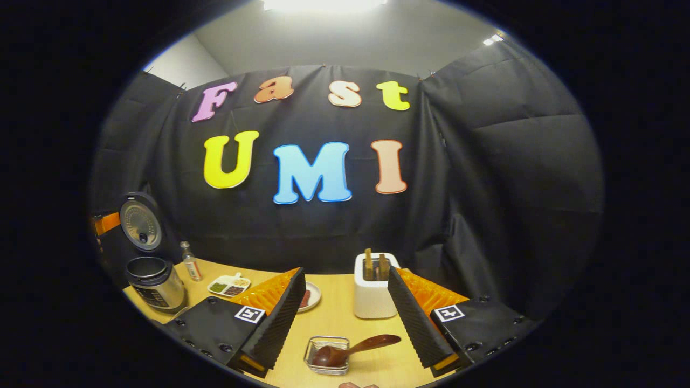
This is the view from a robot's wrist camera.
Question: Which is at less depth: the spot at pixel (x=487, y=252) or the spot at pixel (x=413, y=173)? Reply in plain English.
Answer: It looks like the spot at pixel (x=487, y=252) is nearer.

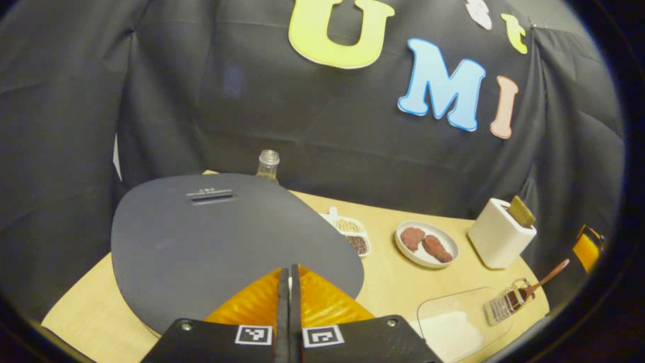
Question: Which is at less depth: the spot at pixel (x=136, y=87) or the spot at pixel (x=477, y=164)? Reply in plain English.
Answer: It looks like the spot at pixel (x=136, y=87) is nearer.

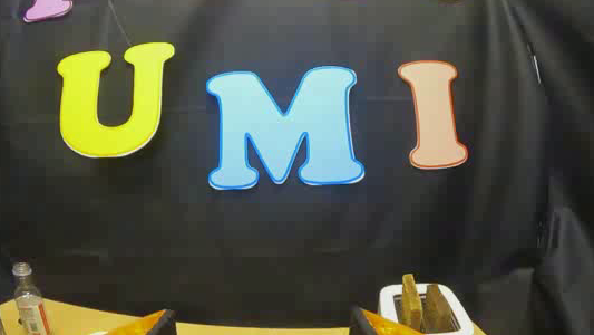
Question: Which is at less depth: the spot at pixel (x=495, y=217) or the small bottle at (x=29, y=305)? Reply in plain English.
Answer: It looks like the small bottle at (x=29, y=305) is nearer.

